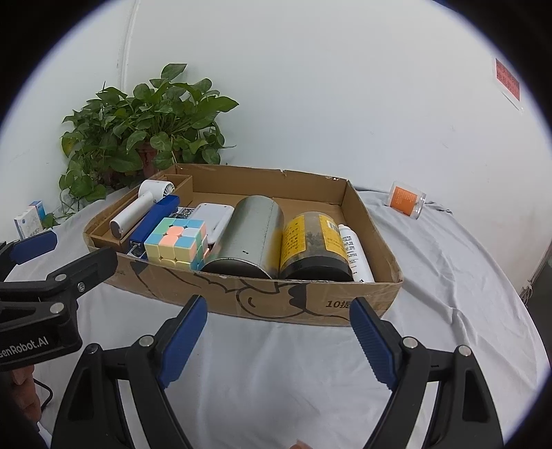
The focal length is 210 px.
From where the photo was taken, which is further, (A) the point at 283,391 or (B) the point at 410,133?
(B) the point at 410,133

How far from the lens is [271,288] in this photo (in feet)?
0.651

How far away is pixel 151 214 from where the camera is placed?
0.871 feet

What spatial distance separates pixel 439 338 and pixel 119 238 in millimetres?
487

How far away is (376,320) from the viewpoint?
8.6 centimetres

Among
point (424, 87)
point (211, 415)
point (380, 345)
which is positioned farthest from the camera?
point (424, 87)

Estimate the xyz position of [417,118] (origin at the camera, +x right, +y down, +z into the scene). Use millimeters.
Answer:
(447, -387, 493)

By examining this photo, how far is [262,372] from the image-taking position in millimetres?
182

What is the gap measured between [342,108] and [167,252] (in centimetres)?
59.3

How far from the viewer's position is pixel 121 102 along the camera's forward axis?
373 mm

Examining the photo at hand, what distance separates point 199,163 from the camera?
510 mm

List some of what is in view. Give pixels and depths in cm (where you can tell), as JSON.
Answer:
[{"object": "yellow-labelled jar", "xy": [311, 241], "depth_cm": 22.7}, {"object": "pastel cube", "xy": [172, 240], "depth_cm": 19.9}, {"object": "white tube", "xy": [355, 251], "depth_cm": 26.9}, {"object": "small medicine box", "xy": [29, 219]}, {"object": "silver can", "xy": [248, 234], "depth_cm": 22.9}, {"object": "potted green plant", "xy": [138, 127], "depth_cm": 36.9}]

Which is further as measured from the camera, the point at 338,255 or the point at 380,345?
the point at 338,255

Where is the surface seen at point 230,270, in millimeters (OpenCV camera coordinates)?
(-45, 29, 200)

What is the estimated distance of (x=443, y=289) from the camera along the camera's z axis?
28.5 centimetres

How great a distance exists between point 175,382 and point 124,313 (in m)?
0.116

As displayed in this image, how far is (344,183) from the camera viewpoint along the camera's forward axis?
1.553 ft

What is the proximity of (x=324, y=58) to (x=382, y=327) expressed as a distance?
667 millimetres
